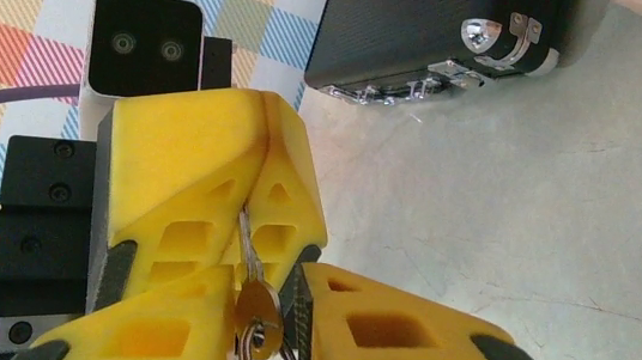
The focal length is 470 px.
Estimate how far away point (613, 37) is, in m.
0.261
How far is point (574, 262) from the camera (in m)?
0.242
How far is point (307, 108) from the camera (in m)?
0.701
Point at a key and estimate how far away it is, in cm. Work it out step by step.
Pixel: (258, 306)
Opposite edges: (244, 205), (263, 359)
Size in the image = √((263 − 244)² + (359 − 205)²) = 155 px
Actual size ≈ 2.9 cm
Distance = focal length × actual size ÷ size in the image = 470 × 2.9 ÷ 155 = 8.8 cm
